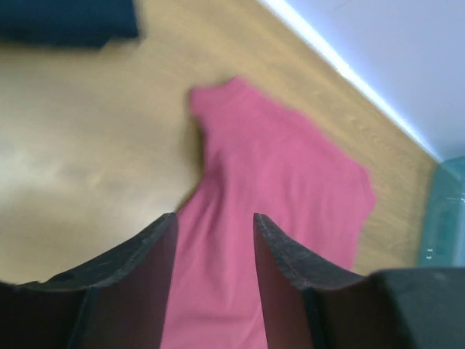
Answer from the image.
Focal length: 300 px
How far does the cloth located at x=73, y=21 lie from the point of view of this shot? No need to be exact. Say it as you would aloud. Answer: twenty-three centimetres
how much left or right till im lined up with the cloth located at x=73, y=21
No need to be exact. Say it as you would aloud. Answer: eleven centimetres to the left
